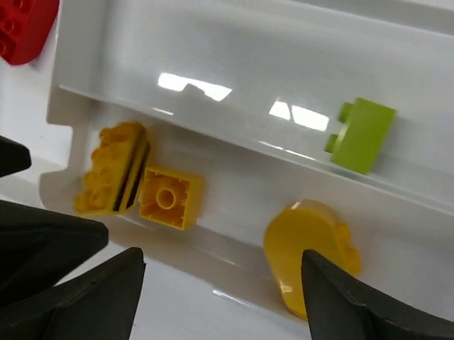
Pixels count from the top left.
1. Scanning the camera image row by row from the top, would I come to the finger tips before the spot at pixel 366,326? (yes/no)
Yes.
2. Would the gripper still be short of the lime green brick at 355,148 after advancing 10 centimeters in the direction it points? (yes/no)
no
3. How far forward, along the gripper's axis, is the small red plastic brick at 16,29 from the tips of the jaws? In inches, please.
Roughly 6.1 inches ahead of the tips.
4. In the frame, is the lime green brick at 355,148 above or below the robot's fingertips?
The lime green brick at 355,148 appears above the robot's fingertips in the frame.
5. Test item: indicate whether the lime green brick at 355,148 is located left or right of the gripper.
Confirmed: right.
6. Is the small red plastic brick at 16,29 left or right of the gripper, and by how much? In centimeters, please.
Close to 13.8 centimeters left.
